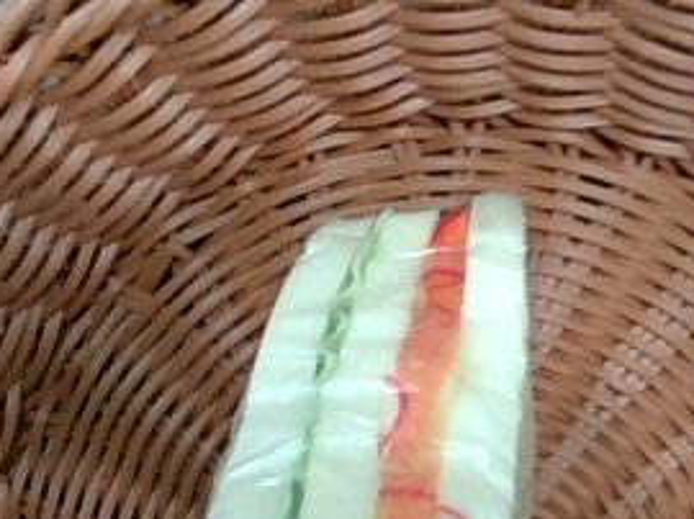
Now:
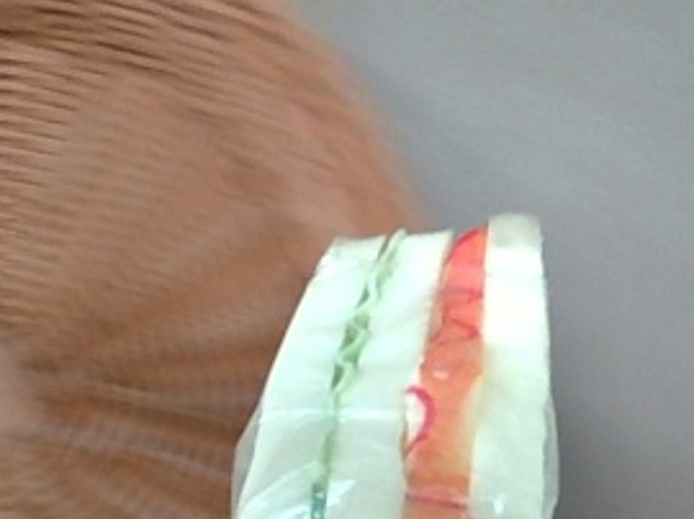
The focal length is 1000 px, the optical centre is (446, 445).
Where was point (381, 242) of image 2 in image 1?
moved
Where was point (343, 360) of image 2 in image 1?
moved
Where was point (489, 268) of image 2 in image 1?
moved
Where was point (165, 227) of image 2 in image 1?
out of view
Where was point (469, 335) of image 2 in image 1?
moved
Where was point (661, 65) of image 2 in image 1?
out of view
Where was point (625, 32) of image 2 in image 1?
out of view
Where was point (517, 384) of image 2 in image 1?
moved
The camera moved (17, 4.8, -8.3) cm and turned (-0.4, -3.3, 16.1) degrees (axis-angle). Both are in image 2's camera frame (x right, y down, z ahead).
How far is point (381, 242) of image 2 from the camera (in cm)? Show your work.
Match in image 1: it moved, so can't triangulate
Depth ~ 19.4 cm
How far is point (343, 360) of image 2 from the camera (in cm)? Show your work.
Match in image 1: it moved, so can't triangulate
Depth ~ 16.5 cm
